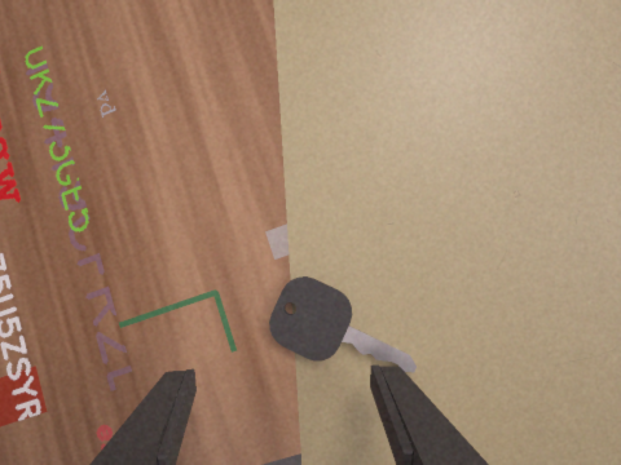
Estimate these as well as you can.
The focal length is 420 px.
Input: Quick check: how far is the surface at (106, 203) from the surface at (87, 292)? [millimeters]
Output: It's about 32 millimetres.
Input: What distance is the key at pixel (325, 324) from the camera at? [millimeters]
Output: It's about 131 millimetres away.
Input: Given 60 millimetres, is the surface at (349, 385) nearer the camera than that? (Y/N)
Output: N
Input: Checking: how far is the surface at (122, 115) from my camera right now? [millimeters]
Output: 146 millimetres.
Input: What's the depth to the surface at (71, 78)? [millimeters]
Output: The surface at (71, 78) sits about 149 millimetres away.
